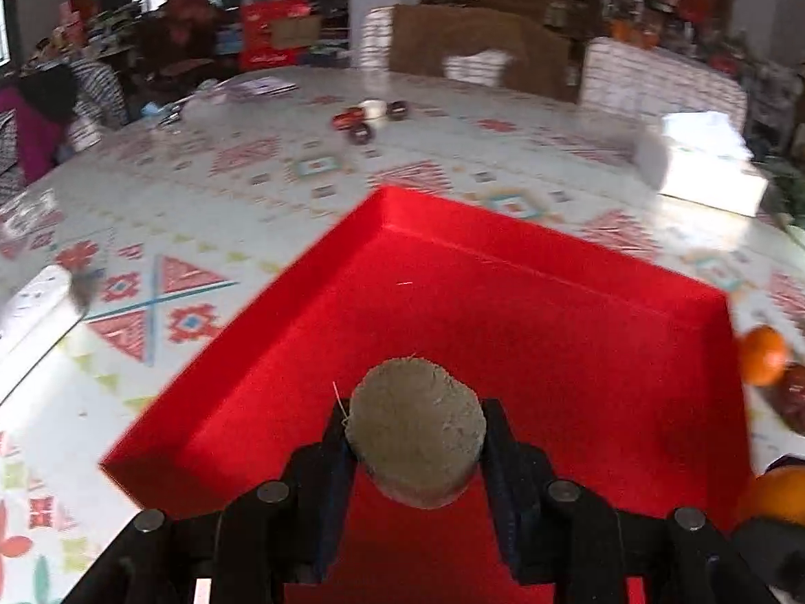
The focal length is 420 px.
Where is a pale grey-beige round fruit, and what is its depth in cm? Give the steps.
Position in the image: (416, 431)
Edges: (374, 485), (456, 379)
Apparent span = √((456 − 374)² + (485 − 379)²) = 134 px
True span ≈ 3.3 cm
Depth = focal length × true span / apparent span = 420 × 3.3 / 134 = 10.3 cm
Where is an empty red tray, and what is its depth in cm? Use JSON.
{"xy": [530, 276], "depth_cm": 25.6}
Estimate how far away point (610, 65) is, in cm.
73.8
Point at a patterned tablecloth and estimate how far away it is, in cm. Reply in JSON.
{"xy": [256, 195], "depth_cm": 33.0}
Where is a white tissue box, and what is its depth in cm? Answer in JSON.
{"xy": [703, 166], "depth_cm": 34.5}
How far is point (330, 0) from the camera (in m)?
2.167
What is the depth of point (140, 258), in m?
0.261
